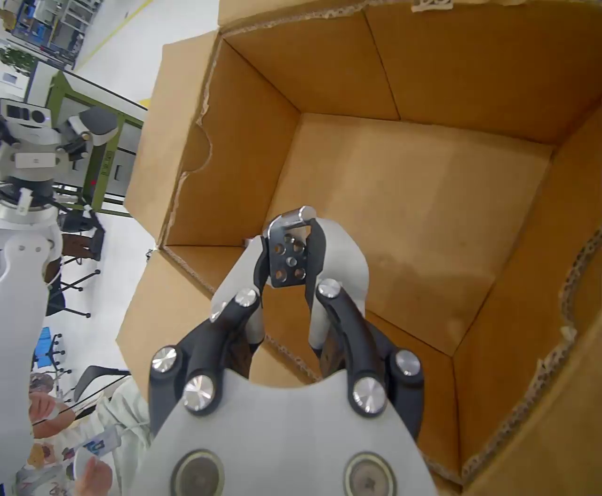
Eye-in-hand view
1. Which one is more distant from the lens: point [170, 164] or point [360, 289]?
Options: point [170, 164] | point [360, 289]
point [170, 164]
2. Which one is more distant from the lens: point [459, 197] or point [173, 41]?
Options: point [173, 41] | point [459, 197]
point [173, 41]
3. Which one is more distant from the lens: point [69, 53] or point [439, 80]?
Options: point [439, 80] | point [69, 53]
point [69, 53]
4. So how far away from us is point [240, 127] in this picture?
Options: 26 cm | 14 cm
26 cm
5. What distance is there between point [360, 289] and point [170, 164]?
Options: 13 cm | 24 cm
24 cm
